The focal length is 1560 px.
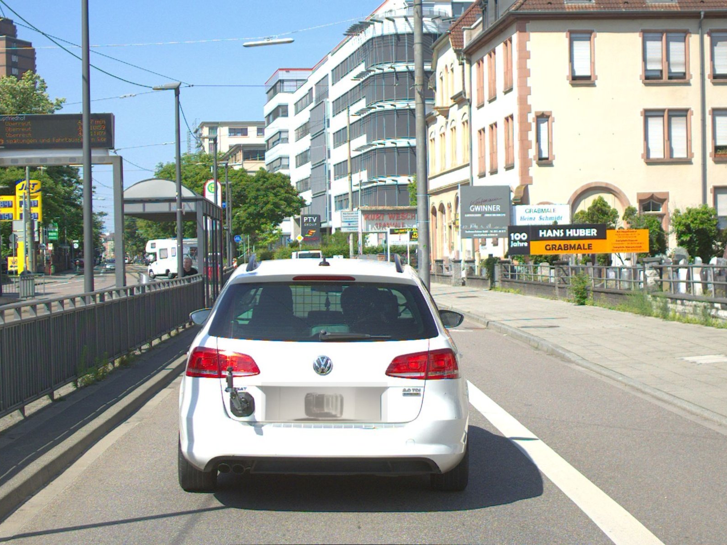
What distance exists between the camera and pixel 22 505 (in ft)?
29.5

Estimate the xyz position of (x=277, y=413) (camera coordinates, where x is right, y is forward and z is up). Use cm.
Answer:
(-46, 829, -75)

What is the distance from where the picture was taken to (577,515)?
29.1 ft

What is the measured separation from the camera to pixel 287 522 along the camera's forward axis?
8.60 m

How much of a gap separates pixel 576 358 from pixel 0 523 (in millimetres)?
14526

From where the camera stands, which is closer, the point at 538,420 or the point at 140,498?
the point at 140,498

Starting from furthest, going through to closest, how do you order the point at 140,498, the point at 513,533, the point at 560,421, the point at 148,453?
1. the point at 560,421
2. the point at 148,453
3. the point at 140,498
4. the point at 513,533

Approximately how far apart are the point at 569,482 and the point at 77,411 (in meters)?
5.22

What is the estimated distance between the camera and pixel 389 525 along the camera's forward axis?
8.52 m

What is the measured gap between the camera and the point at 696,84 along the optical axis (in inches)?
2632

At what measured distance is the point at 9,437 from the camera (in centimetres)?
1173

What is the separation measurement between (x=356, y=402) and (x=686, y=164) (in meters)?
60.4

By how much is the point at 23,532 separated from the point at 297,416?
62.1 inches

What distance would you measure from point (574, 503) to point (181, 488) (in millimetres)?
2354

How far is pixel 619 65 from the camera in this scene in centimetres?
6595

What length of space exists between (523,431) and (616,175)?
54.6 meters

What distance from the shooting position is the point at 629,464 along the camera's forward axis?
433 inches

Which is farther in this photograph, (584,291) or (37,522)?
(584,291)

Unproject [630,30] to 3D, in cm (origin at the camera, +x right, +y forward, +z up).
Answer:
(1130, 6595, 1016)

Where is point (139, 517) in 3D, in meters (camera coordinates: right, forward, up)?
(-1.26, 8.75, -1.37)

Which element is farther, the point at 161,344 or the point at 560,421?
the point at 161,344

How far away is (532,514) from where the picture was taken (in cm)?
887

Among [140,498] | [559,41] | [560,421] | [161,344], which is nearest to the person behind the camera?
[140,498]
